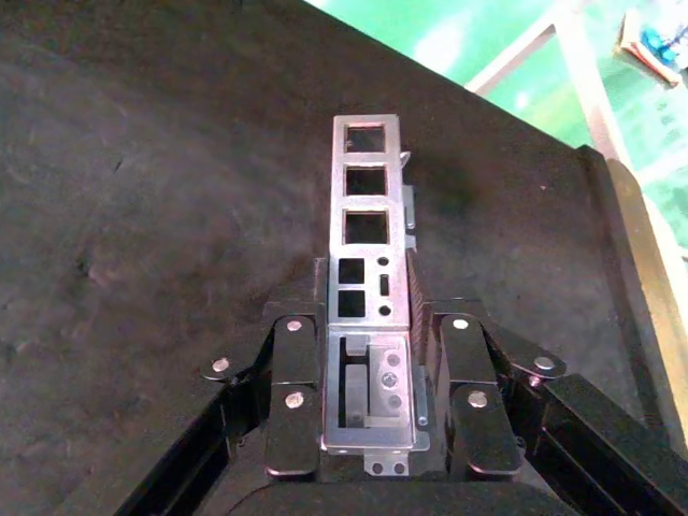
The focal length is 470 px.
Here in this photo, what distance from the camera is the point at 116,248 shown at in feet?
0.483

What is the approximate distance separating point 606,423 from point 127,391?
12.3 centimetres

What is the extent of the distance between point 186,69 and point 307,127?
5.4cm

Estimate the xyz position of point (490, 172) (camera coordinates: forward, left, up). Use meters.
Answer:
(0.267, -0.083, 0.049)

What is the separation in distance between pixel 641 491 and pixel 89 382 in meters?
0.134

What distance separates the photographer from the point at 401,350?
0.480ft

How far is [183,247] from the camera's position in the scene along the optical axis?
6.26 inches

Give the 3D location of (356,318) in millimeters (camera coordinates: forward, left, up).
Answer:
(150, -4, -19)

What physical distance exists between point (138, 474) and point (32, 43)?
0.150 metres

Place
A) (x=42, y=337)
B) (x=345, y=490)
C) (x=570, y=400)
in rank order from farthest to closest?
1. (x=42, y=337)
2. (x=570, y=400)
3. (x=345, y=490)

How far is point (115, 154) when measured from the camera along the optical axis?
0.157 m

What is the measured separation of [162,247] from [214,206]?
0.025 m

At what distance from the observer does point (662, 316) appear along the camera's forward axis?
29.6cm

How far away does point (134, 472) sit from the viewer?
78 mm

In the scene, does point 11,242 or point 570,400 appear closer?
point 570,400

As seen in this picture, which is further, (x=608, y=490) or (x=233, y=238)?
(x=233, y=238)

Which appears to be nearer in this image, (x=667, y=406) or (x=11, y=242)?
(x=11, y=242)

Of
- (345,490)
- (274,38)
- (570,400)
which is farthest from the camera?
(274,38)

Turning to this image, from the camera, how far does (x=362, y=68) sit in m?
0.240

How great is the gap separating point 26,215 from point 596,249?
29.9cm

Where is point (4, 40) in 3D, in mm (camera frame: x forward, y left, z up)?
(150, 110, 71)

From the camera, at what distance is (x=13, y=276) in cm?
13.0

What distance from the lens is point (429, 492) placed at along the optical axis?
0.070 meters
